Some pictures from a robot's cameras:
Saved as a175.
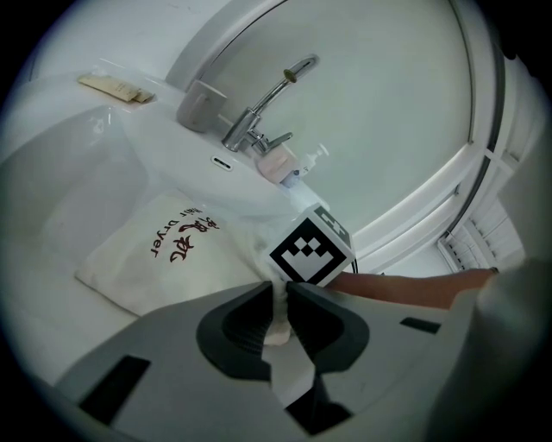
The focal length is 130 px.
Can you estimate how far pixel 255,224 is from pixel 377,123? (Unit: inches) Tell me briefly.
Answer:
Close to 28.5 inches.
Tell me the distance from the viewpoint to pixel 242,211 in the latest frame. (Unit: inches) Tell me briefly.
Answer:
The camera is 14.5 inches from pixel 242,211 in the latest frame.
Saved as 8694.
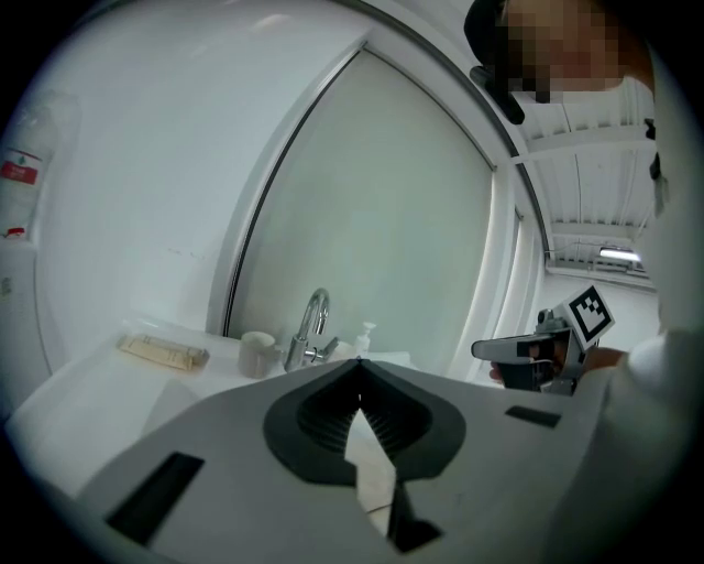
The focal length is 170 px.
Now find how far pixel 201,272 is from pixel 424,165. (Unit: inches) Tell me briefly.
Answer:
Around 44.3 inches.
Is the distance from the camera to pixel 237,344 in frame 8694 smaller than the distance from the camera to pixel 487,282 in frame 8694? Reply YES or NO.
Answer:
YES.
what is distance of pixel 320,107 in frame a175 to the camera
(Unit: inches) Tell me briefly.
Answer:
15.6 inches or so.
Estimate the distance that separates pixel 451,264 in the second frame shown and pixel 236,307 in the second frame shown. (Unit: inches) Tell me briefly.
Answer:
Around 46.7 inches.
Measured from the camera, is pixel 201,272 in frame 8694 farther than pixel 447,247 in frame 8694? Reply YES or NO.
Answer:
NO.
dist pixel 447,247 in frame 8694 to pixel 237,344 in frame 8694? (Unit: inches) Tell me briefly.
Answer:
45.6 inches
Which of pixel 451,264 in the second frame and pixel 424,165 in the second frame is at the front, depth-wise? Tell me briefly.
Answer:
Pixel 424,165 in the second frame is closest.
